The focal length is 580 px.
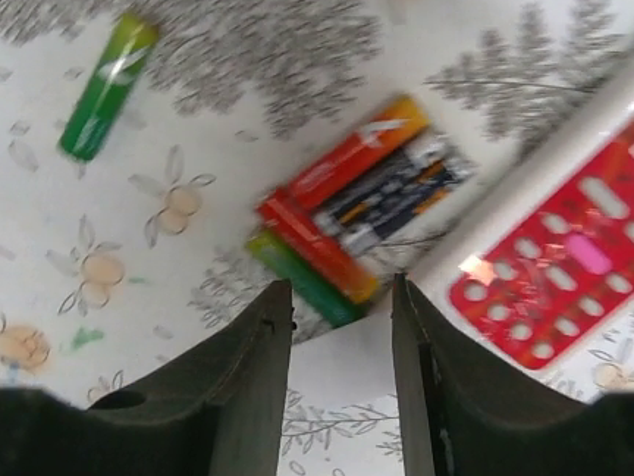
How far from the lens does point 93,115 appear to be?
6.17 inches

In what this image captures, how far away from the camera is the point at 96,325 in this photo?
19.4 centimetres

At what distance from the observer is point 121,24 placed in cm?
14.8

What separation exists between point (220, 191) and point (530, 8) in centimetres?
10.0

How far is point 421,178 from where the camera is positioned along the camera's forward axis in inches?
6.22

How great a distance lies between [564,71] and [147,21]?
0.113 m

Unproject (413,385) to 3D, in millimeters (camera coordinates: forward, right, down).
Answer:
(98, 16, 25)

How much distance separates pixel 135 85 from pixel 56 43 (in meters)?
0.023

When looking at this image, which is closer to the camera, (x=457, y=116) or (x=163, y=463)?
(x=163, y=463)

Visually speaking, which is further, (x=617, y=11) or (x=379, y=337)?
(x=379, y=337)

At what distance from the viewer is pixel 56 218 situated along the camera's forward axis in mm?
180

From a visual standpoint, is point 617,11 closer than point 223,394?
No

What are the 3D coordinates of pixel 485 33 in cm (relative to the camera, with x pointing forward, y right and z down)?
(15.0, 4.5, -5.5)

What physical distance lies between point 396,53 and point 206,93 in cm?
5.4

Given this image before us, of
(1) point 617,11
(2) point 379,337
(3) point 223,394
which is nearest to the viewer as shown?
(3) point 223,394

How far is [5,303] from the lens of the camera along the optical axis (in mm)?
193

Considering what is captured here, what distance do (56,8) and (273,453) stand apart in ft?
0.416

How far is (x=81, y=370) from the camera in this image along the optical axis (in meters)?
0.202

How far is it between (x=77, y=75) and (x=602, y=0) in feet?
0.471

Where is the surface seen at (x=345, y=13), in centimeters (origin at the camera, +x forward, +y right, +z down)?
(15.0, 0.8, -5.9)

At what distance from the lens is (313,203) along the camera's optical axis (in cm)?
16.4

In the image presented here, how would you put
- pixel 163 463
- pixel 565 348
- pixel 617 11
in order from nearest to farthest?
pixel 163 463 < pixel 617 11 < pixel 565 348

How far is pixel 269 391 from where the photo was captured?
10.4 cm
